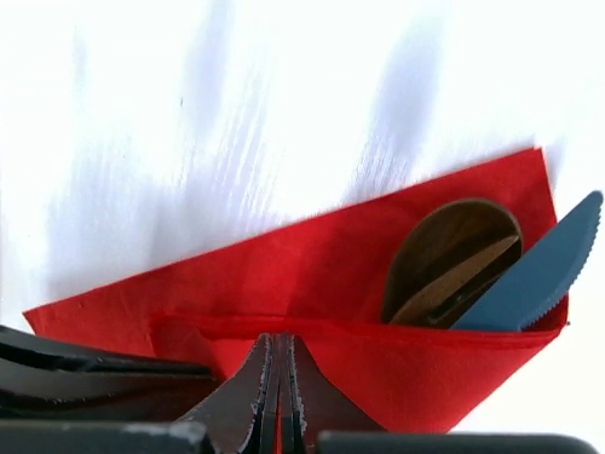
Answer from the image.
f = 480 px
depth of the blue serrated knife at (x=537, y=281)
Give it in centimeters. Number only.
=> 12.8
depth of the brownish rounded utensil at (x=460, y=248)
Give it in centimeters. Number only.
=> 13.9
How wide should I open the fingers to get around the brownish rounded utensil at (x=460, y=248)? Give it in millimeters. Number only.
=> 27
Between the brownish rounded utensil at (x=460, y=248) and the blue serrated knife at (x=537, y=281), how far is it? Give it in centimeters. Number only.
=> 2.3
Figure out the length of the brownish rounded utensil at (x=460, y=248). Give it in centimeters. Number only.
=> 4.9
